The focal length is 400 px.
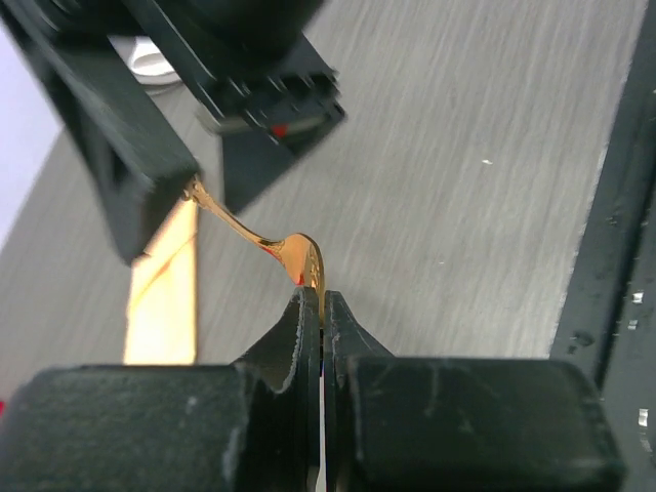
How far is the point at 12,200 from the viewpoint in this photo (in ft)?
1.87

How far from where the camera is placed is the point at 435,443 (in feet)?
0.10

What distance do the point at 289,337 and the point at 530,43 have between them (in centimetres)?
45.0

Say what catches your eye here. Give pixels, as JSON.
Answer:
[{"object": "gold spoon", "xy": [298, 254]}]

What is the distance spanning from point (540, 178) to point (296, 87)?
30.5cm

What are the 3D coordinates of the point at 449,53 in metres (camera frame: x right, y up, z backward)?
(0.132, 0.213, -0.437)

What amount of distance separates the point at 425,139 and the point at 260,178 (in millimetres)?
258

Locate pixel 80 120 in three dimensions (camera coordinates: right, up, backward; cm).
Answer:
(-8.8, 4.5, -14.1)

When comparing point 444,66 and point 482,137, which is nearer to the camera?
point 482,137

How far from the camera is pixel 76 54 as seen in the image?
12.2 centimetres

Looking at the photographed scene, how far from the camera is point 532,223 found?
0.37 meters

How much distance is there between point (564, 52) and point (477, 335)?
297 millimetres

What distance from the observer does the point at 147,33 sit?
0.13 m

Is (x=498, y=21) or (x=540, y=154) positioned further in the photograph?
(x=498, y=21)

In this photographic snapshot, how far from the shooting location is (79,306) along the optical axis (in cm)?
50.0

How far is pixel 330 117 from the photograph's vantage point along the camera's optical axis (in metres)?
0.18

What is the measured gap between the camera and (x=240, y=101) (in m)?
0.13
